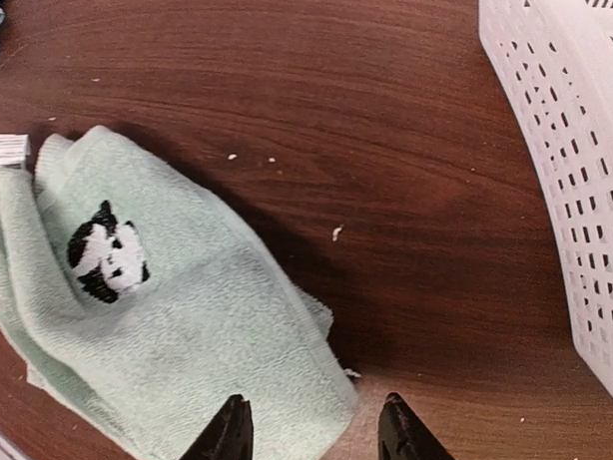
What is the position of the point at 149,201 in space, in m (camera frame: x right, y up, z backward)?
(-0.076, 0.014, -0.152)

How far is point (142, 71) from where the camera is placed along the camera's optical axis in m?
0.186

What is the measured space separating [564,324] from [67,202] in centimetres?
28.7

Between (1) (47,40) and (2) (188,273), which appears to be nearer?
(2) (188,273)

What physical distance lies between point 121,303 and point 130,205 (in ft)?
0.164

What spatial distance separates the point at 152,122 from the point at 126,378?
14.1 centimetres

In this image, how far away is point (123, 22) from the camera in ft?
0.637

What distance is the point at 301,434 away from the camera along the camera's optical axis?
5.05 inches

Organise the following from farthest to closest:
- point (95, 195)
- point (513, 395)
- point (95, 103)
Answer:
point (95, 103), point (95, 195), point (513, 395)

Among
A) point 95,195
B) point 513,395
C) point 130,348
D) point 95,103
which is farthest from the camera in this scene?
point 95,103

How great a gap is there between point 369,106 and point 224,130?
3.06 inches

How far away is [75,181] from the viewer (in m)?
0.162

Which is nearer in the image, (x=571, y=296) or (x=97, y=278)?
(x=571, y=296)

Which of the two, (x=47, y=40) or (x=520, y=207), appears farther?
(x=47, y=40)

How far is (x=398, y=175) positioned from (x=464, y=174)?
34 mm

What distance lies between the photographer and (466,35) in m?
0.160

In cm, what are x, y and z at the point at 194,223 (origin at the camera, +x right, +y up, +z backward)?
(-5.3, 0.3, -15.3)

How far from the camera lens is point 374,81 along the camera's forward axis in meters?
0.165

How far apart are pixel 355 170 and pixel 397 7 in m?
0.108

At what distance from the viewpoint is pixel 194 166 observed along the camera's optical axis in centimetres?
17.3

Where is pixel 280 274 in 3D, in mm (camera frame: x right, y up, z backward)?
(-11, -18, -137)

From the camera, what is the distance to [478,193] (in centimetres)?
15.3

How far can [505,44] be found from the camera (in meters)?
0.123
